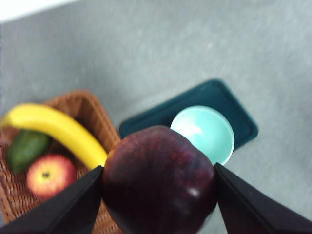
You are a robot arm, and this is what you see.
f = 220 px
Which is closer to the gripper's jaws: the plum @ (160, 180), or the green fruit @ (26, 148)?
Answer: the plum
